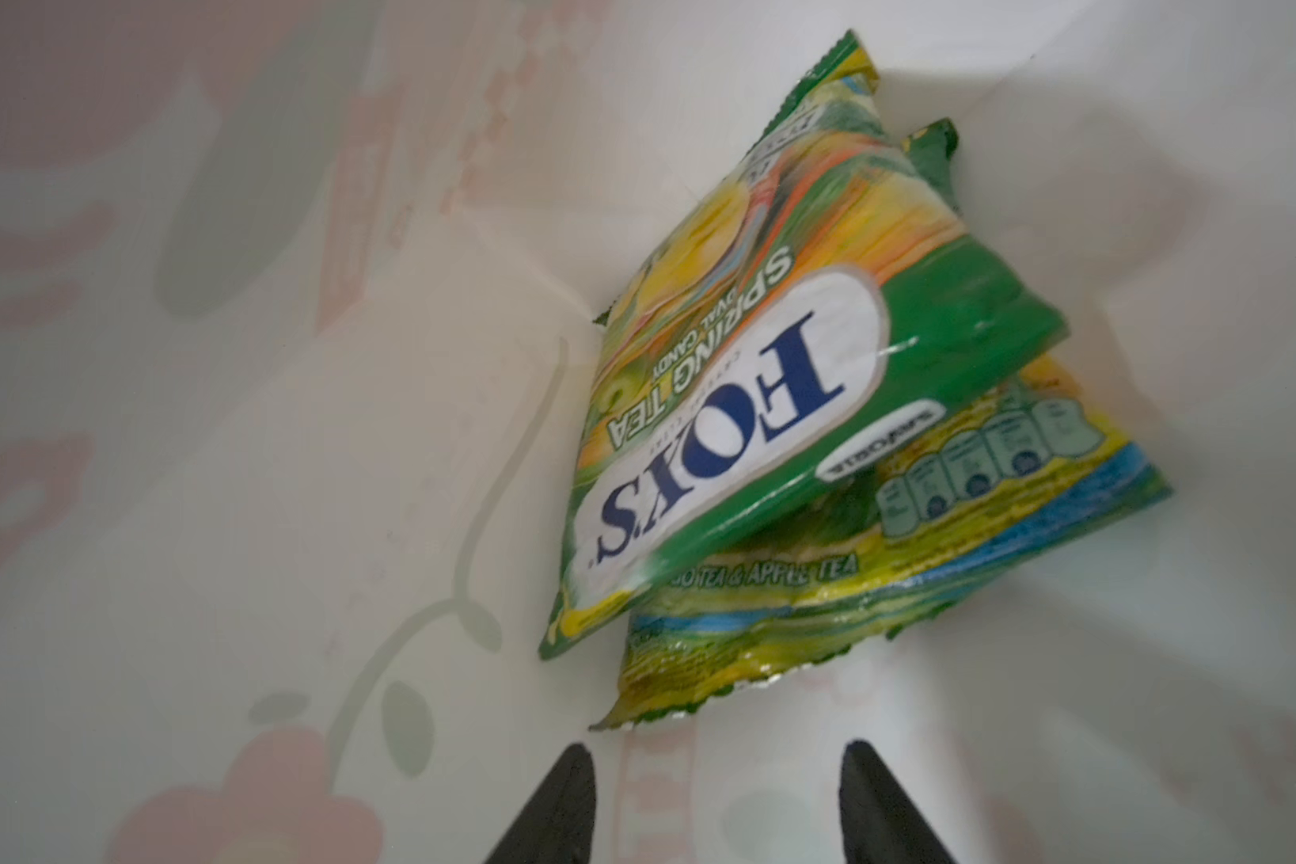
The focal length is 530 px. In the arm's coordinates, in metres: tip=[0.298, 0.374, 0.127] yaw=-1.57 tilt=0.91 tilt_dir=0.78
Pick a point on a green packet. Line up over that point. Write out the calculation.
Green packet: pixel (1027, 469)
Spot straight below the gripper: (837, 711)
Gap right in the image: about 0.046 m
Gap up in the image: about 0.050 m
Image right, in the arm's axes = (cos(yaw), sin(yaw)) = (cos(-1.57), sin(-1.57)) = (0.001, -1.000)
Image up, in the arm's axes = (-sin(yaw), cos(yaw)) = (1.000, 0.001)
Move = gap right * image right + gap up * image up = 0.046 * (0.001, -1.000) + 0.050 * (1.000, 0.001) = (0.050, -0.046) m
Target = tip + move = (0.298, 0.374) + (0.050, -0.046) = (0.348, 0.328) m
Distance to move = sqrt(0.050^2 + (-0.046)^2) = 0.068 m
Lined up already (within 0.02 m)? 0.068 >= 0.02, so no
